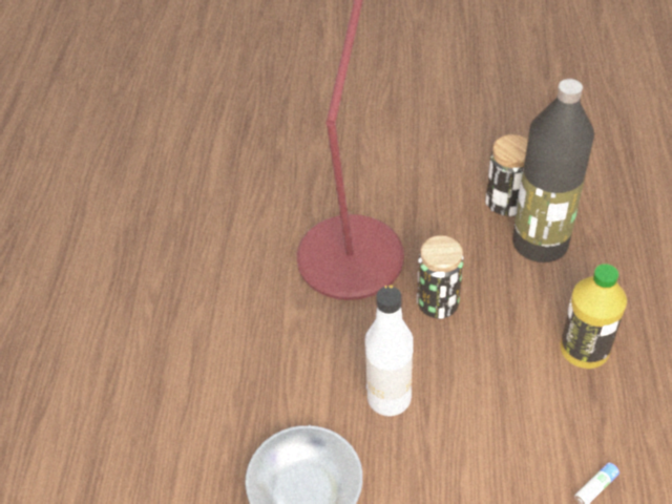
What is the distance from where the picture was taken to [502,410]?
4.092 ft

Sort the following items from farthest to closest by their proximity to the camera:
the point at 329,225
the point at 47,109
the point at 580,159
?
the point at 47,109 → the point at 329,225 → the point at 580,159

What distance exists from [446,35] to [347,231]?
2.028 ft

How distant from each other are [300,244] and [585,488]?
1.831 feet

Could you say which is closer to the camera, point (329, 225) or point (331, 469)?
point (331, 469)

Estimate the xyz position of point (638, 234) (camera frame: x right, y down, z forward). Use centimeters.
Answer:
(47.5, -2.7, 143.6)

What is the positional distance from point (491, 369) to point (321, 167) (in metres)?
0.480

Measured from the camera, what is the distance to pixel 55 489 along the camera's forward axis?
3.941 feet

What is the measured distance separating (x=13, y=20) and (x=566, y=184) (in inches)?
47.84

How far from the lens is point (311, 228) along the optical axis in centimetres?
145.6

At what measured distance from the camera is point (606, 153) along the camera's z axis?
155.4 centimetres

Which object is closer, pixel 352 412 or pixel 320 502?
pixel 320 502

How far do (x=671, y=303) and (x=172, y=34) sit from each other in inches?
42.41

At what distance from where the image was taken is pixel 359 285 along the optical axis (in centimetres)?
137.4

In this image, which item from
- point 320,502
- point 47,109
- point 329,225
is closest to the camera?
point 320,502

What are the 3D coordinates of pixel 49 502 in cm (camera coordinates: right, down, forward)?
(-37.2, 32.6, 119.0)

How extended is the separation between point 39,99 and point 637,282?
1.115 metres

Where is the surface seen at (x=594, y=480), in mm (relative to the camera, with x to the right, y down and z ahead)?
(327, 289, 1157)

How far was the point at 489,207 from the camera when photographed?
147.5 cm

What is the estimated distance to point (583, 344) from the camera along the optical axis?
124.6cm

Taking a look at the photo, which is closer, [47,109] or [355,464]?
[355,464]

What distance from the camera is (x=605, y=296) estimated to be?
118.3 cm

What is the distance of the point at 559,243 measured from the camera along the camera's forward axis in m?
1.377
